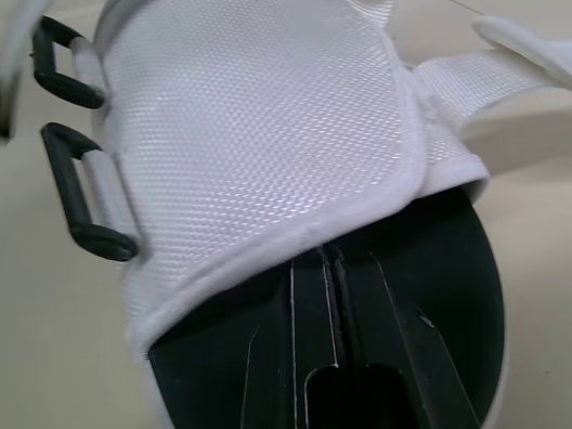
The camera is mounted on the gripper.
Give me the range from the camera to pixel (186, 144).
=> 9.7 cm
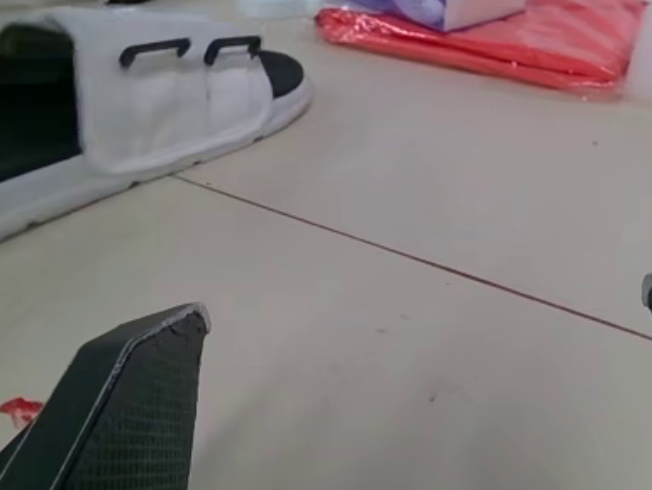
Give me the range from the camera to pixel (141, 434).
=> 7.7 cm
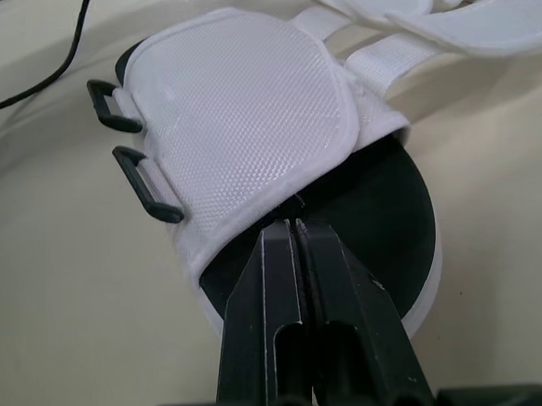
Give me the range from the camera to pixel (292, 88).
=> 12.7 cm
